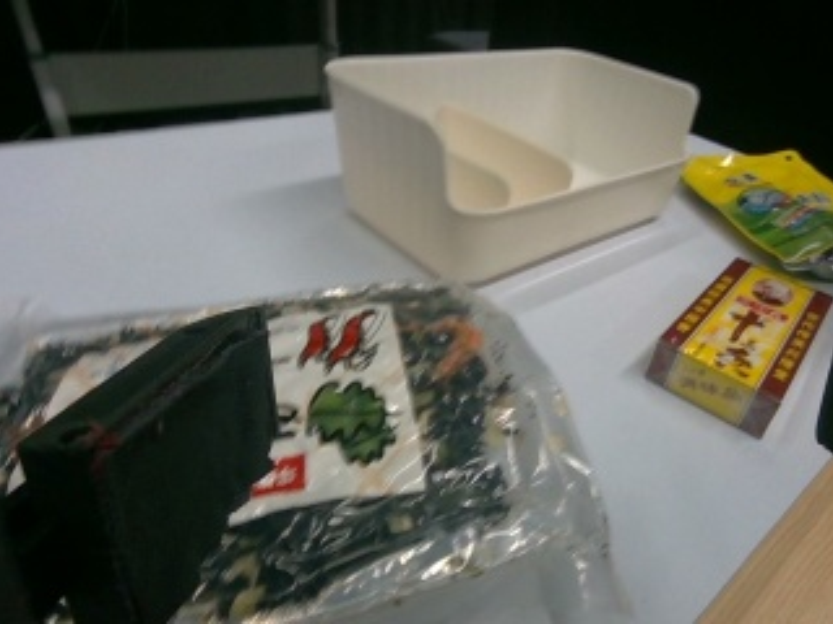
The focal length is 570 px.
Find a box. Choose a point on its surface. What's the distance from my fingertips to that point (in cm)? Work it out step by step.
Where the fingertips would meet: at (543, 350), depth ~ 11.4 cm
Box: at (735, 344), depth ~ 27.0 cm
Ahead = object depth - fingertip depth = 27.0 - 11.4 = 15.6 cm
Right of the fingertips ~ 10.5 cm
Down from the fingertips ~ 0.8 cm
Total distance = sqrt(ahead**2 + right**2 + down**2) = sqrt(15.6**2 + 10.5**2 + 0.8**2) = 18.8 cm
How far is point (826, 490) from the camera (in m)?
0.236
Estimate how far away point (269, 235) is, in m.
0.344
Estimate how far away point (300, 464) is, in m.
0.171
